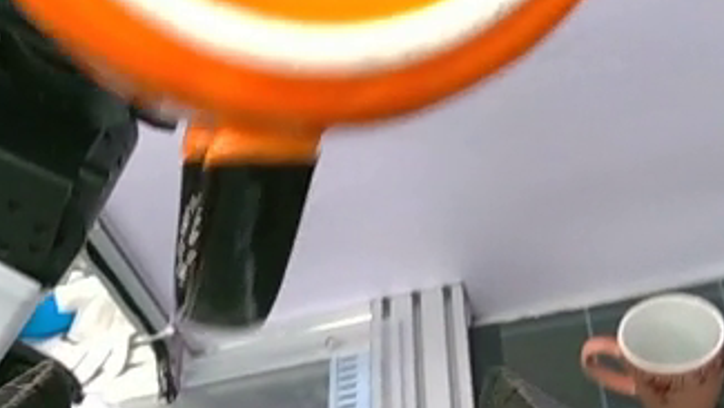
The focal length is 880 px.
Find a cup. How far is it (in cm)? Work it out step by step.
Pixel: (664, 360)
Edges: (621, 321), (721, 389)
Span in pixels = sqrt((721 - 621)^2 + (389 - 321)^2) = 121 px
Actual span ≈ 7.9 cm
Distance from the camera = focal length * actual span / span in pixels = 880 * 7.9 / 121 = 57.5 cm
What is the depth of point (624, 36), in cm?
64.0
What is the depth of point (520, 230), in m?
0.778
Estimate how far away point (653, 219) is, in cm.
75.3
